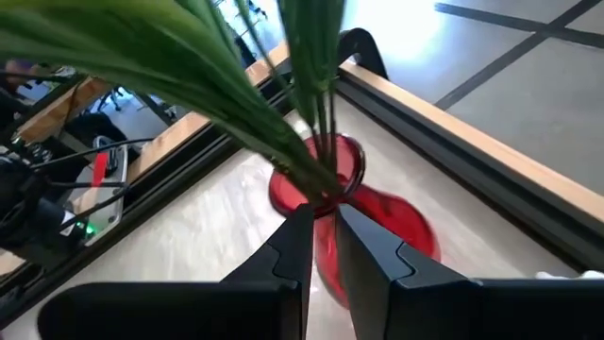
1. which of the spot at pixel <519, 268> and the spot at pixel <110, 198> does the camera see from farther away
spot at pixel <110, 198>
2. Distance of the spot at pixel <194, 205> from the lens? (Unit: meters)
0.325
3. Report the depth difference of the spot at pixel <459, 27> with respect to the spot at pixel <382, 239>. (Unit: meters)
1.612
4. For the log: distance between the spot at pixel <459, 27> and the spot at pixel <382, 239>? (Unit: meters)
1.997
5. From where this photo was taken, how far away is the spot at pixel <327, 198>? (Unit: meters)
0.135
